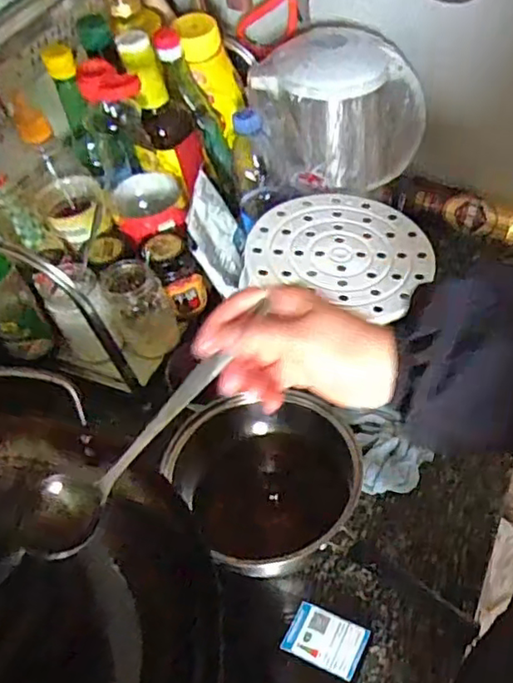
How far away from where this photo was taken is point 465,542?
57.3cm

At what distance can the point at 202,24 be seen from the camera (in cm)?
77.4

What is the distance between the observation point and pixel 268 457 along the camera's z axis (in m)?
0.652

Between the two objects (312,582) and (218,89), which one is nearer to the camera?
(312,582)

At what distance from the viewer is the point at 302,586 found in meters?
0.572

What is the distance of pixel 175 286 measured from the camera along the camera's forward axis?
0.747m

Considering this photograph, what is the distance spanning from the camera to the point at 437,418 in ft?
1.191

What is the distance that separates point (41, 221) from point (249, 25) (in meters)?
0.378

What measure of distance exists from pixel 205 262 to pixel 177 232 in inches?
2.39

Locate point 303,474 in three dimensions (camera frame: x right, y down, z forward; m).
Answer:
(0.053, 0.146, 0.650)

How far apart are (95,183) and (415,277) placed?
38.9 cm

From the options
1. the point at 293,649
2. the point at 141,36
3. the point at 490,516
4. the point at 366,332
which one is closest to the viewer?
the point at 366,332

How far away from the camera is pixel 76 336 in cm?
74.3

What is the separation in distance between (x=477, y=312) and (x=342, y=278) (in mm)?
344

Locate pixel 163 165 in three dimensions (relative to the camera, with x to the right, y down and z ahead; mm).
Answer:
(-105, -202, 782)

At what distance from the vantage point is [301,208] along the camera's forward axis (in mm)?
764

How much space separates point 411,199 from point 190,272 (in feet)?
1.174

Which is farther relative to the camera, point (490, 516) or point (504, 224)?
point (504, 224)

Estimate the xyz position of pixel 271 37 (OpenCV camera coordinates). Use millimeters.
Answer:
(26, -392, 872)

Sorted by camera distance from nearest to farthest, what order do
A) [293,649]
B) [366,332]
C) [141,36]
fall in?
1. [366,332]
2. [293,649]
3. [141,36]

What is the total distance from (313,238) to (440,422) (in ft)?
1.336

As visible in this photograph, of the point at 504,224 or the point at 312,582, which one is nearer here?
the point at 312,582

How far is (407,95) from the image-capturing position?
80.0 cm
